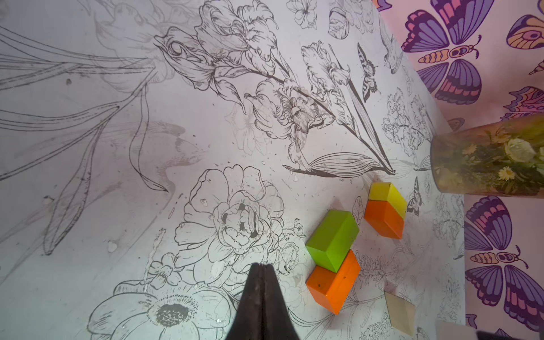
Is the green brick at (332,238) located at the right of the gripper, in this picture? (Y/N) Y
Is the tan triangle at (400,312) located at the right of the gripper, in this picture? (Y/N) Y
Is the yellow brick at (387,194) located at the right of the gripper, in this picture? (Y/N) Y
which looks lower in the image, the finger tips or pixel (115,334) pixel (115,334)
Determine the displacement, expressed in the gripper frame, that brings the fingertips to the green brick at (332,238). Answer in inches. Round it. right: 3 inches, then down: 3 inches, then forward: 4 inches
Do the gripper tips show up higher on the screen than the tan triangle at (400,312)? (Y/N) Y
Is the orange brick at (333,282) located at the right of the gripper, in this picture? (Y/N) Y
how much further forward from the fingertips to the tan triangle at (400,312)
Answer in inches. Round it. about 4 inches
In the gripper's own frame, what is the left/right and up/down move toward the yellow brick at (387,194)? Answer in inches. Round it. right: 7 inches, then down: 3 inches
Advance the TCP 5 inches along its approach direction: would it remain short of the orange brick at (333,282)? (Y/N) N
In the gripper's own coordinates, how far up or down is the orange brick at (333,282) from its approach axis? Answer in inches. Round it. down: 4 inches
